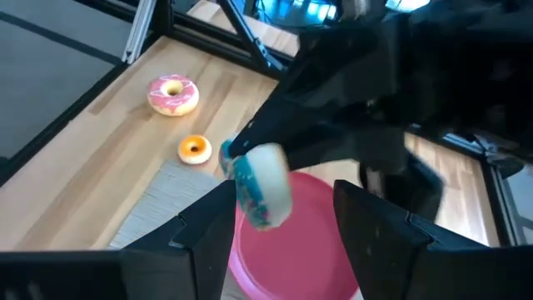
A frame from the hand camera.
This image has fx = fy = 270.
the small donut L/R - left
